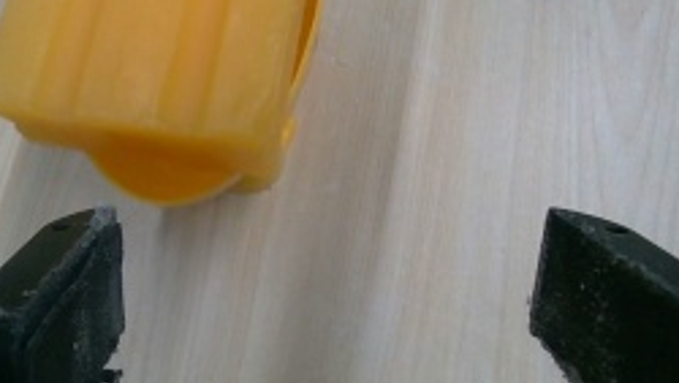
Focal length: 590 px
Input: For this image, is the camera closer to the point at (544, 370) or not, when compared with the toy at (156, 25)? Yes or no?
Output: No.
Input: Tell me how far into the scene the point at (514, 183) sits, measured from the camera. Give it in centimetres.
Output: About 21.5 cm.
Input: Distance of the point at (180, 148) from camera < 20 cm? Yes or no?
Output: Yes.
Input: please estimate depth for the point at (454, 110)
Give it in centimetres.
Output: About 22.3 cm.
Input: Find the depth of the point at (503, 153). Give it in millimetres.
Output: About 218 mm.
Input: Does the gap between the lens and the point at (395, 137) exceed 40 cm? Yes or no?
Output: No.
